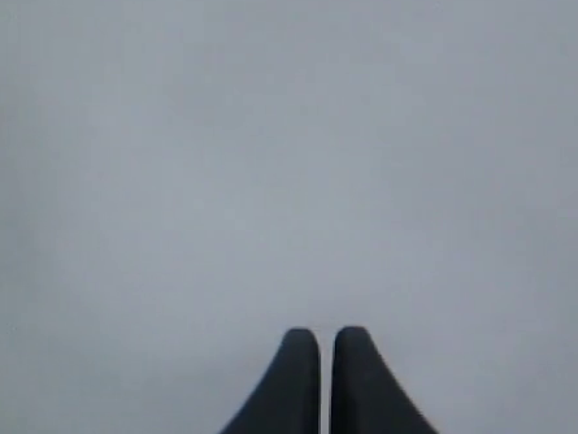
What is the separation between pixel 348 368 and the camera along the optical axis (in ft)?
0.330

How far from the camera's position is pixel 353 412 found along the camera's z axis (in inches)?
3.42

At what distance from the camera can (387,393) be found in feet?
0.301

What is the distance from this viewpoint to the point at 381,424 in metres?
0.083

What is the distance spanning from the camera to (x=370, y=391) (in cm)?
9.2
